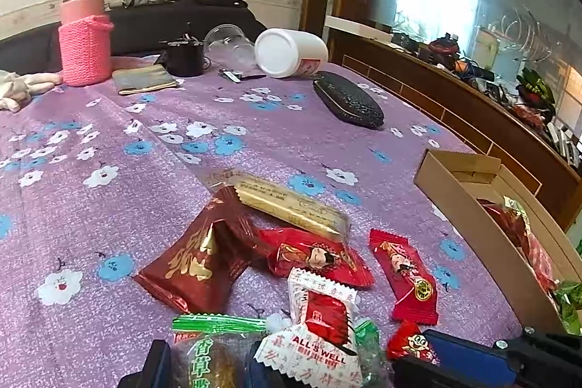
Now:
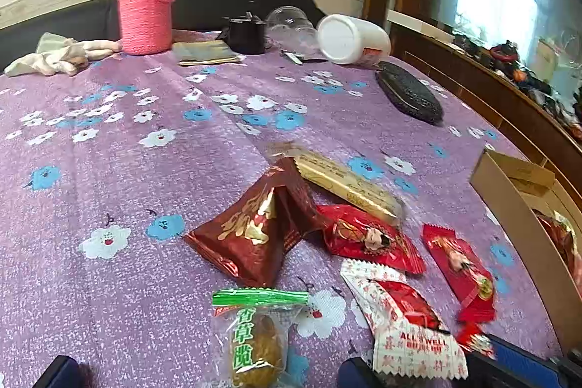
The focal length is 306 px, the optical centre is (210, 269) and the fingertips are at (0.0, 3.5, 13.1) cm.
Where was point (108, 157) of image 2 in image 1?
[55, 201]
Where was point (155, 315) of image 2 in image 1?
[115, 356]
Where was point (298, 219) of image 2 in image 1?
[241, 249]
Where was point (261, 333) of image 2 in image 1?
[218, 364]
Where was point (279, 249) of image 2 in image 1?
[225, 281]
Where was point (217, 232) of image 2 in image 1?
[164, 271]
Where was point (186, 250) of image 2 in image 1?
[137, 290]
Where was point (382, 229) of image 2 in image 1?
[326, 247]
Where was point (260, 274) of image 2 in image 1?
[209, 308]
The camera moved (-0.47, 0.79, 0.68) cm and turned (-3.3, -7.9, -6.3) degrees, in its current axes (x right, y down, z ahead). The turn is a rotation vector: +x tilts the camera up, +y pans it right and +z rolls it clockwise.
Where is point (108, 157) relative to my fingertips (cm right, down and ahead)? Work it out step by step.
Same point in image 1: (55, 201)
Lens distortion: too large to triangulate
Estimated depth ≈ 19.7 cm
Right of the camera ≈ -7.1 cm
Down from the camera ≈ -8.0 cm
Offset = (right, down, depth) − fingertips = (-7.1, -8.0, 19.7) − (0.0, 3.5, 13.1) = (-7.1, -11.5, 6.6) cm
Between the fingers? no
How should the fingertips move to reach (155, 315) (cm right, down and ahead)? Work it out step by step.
Same point in image 1: (115, 356)
Lens distortion: too large to triangulate
Estimated depth ≈ 12.8 cm
Right of the camera = (x − centre x) × depth ÷ focal length = (155 − 210) × 12.8 ÷ 306 = -2.3 cm
Down from the camera = (y − centre y) × depth ÷ focal length = (315 − 269) × 12.8 ÷ 306 = 1.9 cm
Offset = (right, down, depth) − fingertips = (-2.3, 1.9, 12.8) − (0.0, 3.5, 13.1) = (-2.3, -1.6, -0.3) cm
Between the fingers? maybe
